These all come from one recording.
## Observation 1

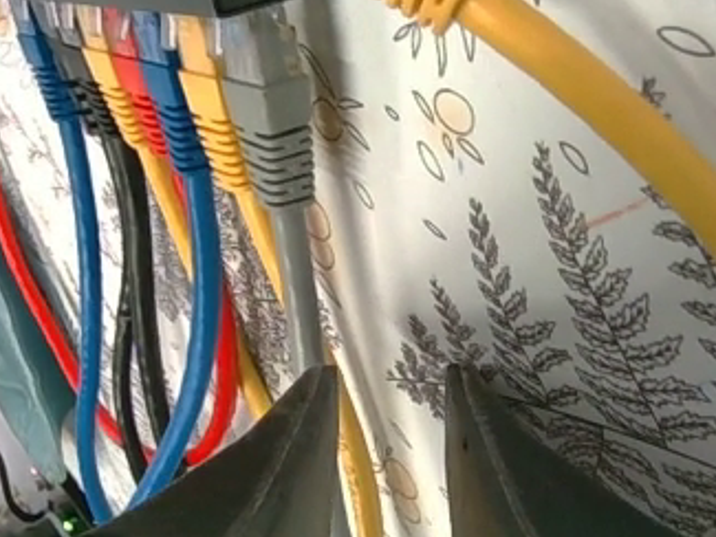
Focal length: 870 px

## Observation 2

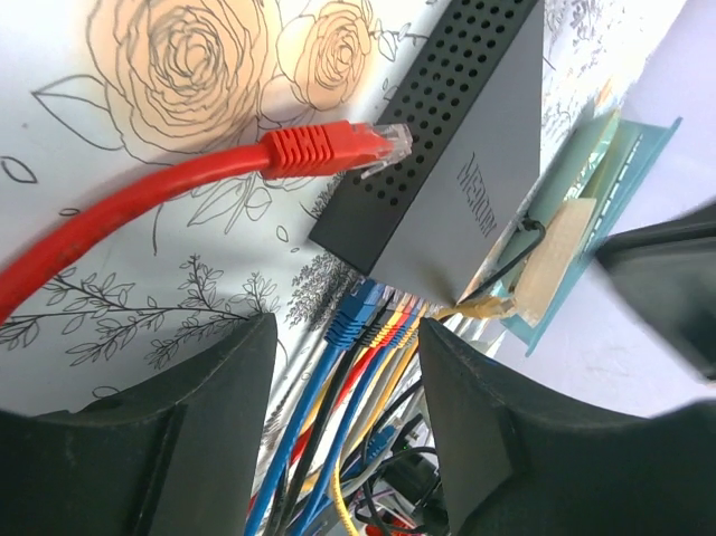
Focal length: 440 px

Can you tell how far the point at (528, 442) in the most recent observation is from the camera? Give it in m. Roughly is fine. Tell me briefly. 0.06 m or so.
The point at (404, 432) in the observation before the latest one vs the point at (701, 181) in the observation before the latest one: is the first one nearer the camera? Nope
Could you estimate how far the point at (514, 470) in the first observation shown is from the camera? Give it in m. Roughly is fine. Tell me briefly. About 0.10 m.
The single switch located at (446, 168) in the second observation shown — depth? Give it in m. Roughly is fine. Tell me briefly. About 0.14 m.
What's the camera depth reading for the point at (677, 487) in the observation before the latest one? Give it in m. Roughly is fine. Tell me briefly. 0.12 m.
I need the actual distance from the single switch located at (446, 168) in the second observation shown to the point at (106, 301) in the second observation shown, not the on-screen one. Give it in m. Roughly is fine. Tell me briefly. Roughly 0.10 m in a straight line.
